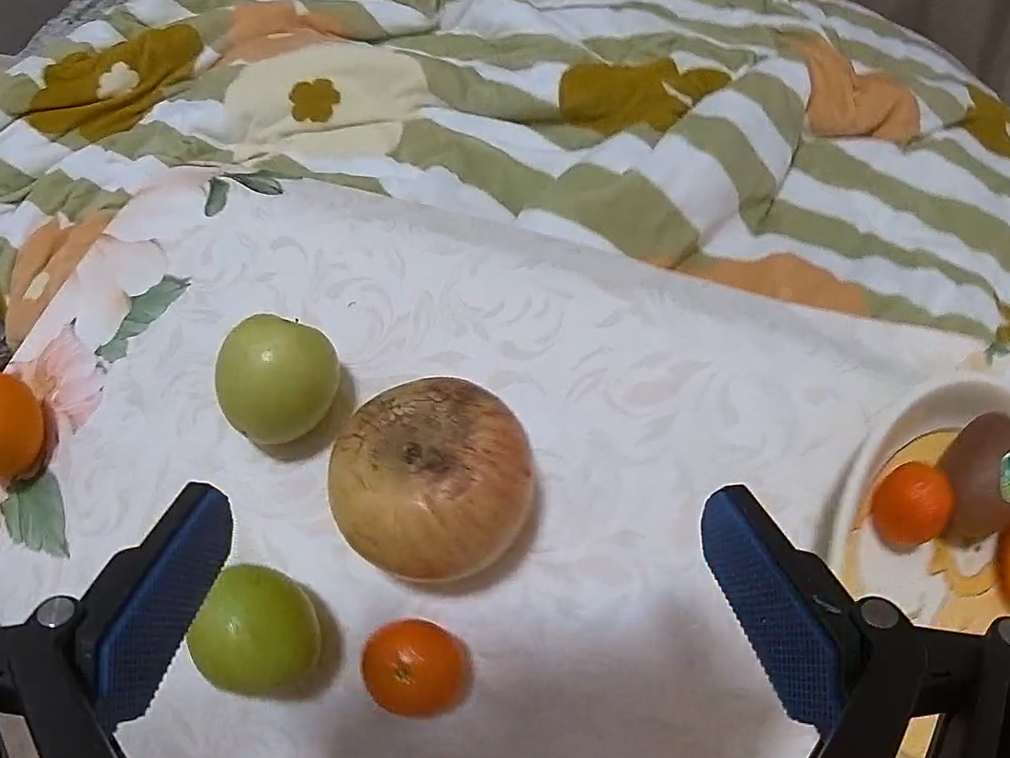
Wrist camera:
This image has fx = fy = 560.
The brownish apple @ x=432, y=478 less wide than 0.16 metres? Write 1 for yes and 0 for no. 1
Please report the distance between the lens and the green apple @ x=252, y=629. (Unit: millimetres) 160 millimetres.
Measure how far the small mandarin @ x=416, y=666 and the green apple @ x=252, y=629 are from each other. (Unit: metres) 0.056 metres.
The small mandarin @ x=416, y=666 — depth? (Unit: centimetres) 16.5 centimetres.
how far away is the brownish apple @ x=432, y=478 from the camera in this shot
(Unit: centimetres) 16.8 centimetres.
